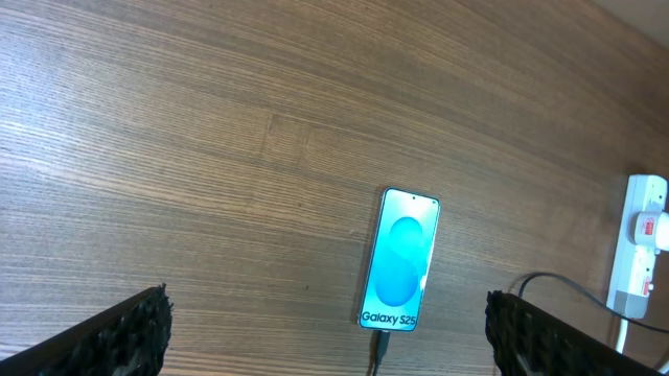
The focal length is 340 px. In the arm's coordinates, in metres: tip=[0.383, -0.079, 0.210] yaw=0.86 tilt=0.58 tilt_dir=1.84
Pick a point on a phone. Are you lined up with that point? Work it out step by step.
Phone: at (402, 245)
Spot straight below the gripper: (247, 229)
Gap right in the picture ≈ 0.159 m
Gap up in the picture ≈ -0.020 m
Picture right, in the arm's axes = (cos(yaw), sin(yaw)) = (cos(0.86), sin(0.86)) = (0.652, 0.758)
Picture up, in the arm's axes = (-sin(yaw), cos(yaw)) = (-0.758, 0.652)
Move = gap right × picture right + gap up × picture up = 0.159 × (0.652, 0.758) + (-0.020) × (-0.758, 0.652) = (0.119, 0.107) m
New position = tip + move = (0.383, -0.079) + (0.119, 0.107) = (0.502, 0.028) m
Length of the move = √(0.119² + 0.107²) = 0.160 m
Lined up (within 0.02 m)? 0.160 ≥ 0.02, so no
